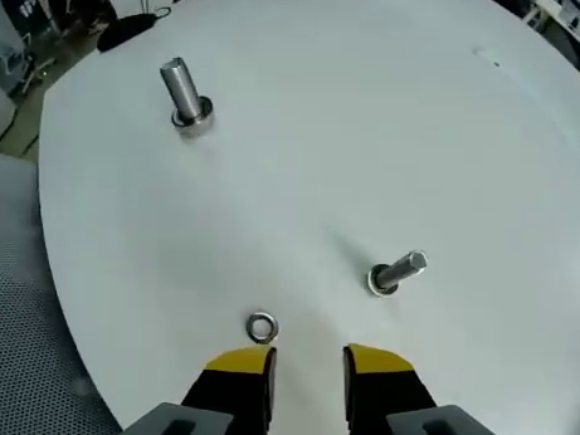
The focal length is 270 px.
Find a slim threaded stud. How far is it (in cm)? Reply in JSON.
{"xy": [396, 270], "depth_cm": 11.7}
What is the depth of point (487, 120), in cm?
20.7
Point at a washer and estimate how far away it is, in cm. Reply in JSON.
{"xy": [261, 328], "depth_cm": 14.7}
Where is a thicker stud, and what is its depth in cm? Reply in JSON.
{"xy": [181, 91], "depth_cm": 15.4}
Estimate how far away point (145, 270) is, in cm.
15.8
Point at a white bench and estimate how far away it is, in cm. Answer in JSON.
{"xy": [404, 116], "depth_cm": 20.1}
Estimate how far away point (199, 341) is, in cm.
14.4
